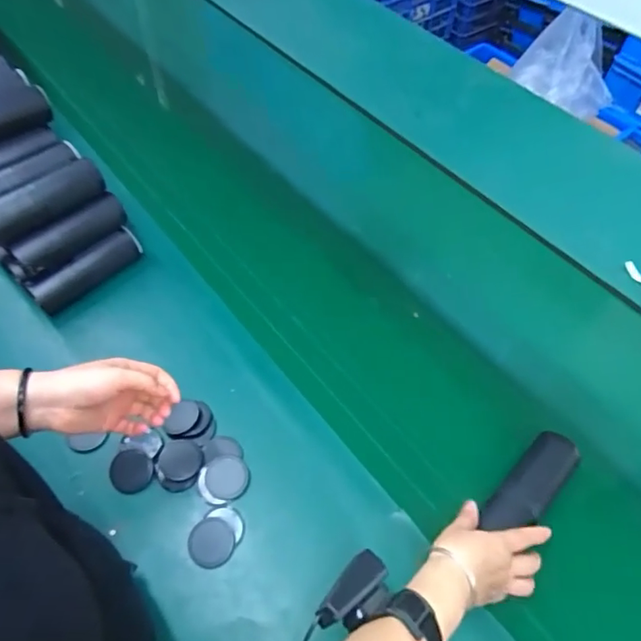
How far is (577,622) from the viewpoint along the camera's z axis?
0.565 metres

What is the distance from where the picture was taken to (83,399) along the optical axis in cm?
46.7

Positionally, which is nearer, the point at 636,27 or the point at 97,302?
the point at 636,27

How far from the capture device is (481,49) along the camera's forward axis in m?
1.875

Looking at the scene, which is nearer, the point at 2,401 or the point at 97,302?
the point at 2,401

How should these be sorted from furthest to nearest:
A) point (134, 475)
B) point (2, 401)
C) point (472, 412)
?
1. point (472, 412)
2. point (134, 475)
3. point (2, 401)

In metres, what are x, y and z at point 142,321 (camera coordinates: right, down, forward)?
(-0.271, 0.001, 0.774)

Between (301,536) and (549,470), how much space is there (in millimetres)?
305

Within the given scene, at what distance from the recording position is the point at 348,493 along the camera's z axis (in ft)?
2.097

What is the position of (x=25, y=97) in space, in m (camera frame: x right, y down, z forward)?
(-0.442, -0.333, 0.753)

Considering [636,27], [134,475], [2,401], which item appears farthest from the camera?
[134,475]

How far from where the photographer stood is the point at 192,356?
0.750 m

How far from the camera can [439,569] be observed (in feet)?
1.546

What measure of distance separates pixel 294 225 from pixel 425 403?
0.933 m

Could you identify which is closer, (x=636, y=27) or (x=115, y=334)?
(x=636, y=27)

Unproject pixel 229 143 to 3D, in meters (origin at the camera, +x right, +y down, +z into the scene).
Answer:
(-0.302, -0.588, 1.681)

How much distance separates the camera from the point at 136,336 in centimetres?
76.1

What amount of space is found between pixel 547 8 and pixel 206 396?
1.703 meters

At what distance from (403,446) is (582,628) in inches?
10.41

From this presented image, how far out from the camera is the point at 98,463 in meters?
0.655

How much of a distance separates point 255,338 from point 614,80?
1.608 metres

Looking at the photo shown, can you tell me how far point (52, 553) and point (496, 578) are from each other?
0.416 meters

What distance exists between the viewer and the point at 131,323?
2.530 ft
